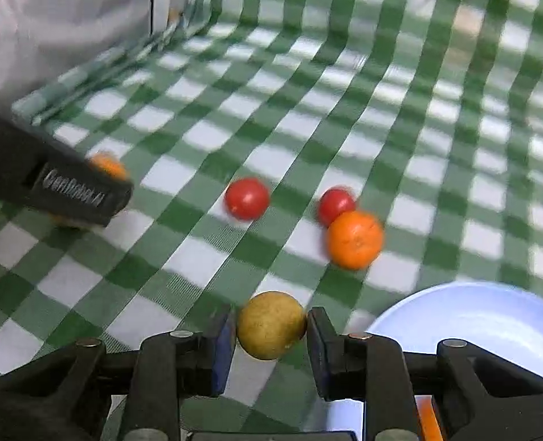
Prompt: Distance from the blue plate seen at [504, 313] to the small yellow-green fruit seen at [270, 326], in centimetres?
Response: 18.9

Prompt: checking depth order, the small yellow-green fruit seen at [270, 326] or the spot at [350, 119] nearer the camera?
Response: small yellow-green fruit seen at [270, 326]

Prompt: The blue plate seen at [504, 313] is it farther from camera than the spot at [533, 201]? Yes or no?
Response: No

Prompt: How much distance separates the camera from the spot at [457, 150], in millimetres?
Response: 385

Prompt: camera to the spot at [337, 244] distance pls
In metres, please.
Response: 0.279

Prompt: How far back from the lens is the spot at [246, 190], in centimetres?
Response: 29.8

